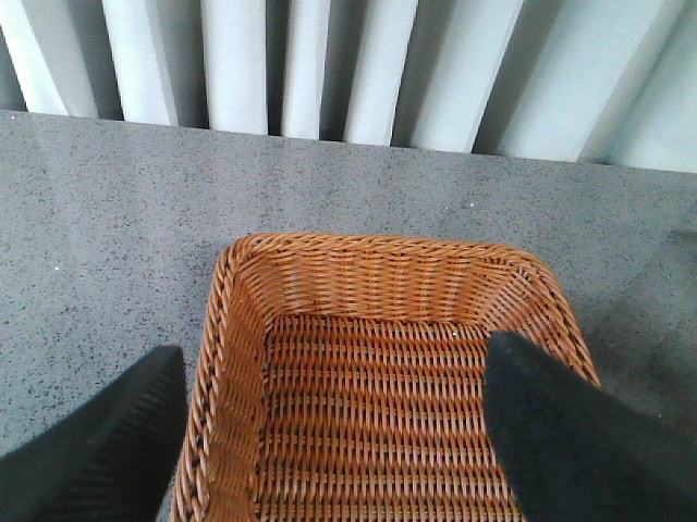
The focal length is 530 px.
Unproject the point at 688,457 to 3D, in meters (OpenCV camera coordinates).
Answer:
(0.043, 0.028, 0.067)

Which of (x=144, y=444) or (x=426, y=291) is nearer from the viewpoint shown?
(x=144, y=444)

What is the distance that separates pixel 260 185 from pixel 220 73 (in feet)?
0.397

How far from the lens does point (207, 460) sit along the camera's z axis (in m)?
0.278

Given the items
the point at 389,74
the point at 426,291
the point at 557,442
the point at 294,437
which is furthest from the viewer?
the point at 389,74

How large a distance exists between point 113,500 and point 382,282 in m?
0.330

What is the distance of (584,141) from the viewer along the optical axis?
59.7cm

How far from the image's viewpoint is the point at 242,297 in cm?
36.8

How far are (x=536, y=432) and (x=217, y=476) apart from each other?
240mm

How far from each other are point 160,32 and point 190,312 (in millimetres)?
267

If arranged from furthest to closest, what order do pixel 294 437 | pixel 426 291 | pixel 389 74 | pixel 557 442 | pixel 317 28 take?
1. pixel 389 74
2. pixel 317 28
3. pixel 426 291
4. pixel 294 437
5. pixel 557 442

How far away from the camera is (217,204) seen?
0.494 meters

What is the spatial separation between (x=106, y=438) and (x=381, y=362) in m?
0.325

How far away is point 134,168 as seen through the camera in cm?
51.5

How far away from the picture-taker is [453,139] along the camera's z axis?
59.4 centimetres

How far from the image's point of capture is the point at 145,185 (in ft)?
1.644

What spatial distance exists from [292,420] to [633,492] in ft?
1.005

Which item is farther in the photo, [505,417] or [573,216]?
[573,216]

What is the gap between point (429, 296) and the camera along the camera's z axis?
0.411 m

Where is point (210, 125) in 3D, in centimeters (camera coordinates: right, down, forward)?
(-15.2, -12.3, 58.9)

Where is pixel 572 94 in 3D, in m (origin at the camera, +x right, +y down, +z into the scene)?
(0.226, -0.145, 0.546)

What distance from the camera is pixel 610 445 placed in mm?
71

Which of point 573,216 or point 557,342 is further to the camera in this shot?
point 573,216
